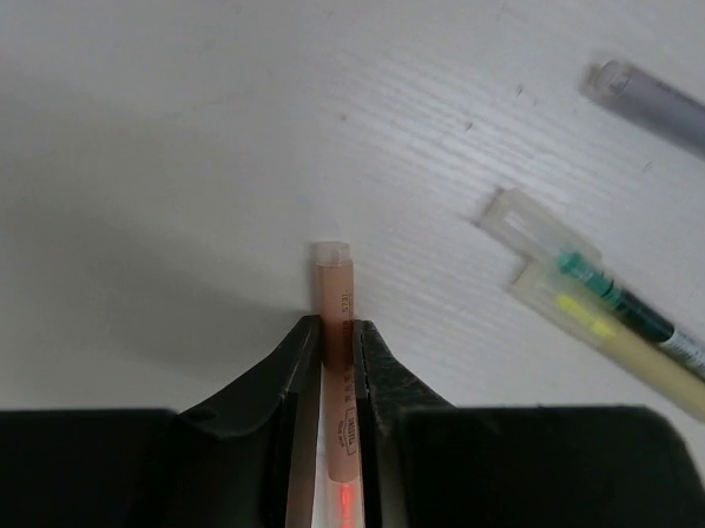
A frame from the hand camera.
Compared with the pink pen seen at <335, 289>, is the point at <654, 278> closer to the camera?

No.

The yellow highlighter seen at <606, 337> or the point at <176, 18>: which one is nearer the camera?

The point at <176, 18>.

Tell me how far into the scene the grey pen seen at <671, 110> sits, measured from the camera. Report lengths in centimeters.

14.6 centimeters.

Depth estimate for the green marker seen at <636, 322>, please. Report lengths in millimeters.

160 millimeters.

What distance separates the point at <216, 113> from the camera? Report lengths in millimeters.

134 millimeters.

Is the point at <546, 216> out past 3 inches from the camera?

Yes.

